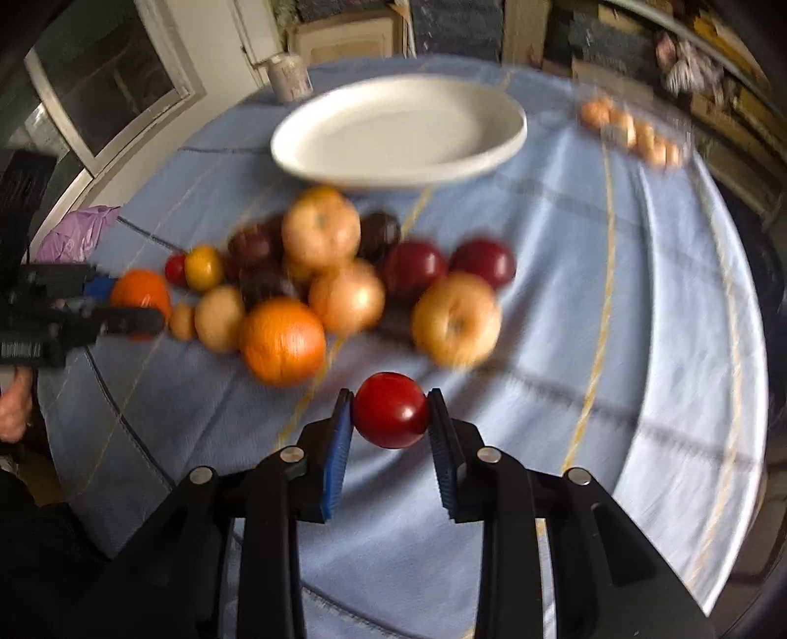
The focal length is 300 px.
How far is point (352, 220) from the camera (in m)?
0.16
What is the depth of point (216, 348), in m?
0.18
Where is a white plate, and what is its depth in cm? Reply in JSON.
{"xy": [400, 131], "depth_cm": 27.2}
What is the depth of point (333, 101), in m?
0.30
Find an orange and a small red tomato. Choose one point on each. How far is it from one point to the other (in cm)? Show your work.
Orange: pixel (283, 335), depth ≈ 14.2 cm
Small red tomato: pixel (389, 404), depth ≈ 10.5 cm
Gap across the image ≈ 5.7 cm
Depth gap = 14.2 − 10.5 = 3.7 cm
Straight-line distance = √(gap across the image² + depth gap²) = √(5.7² + 3.7²) = 6.8 cm
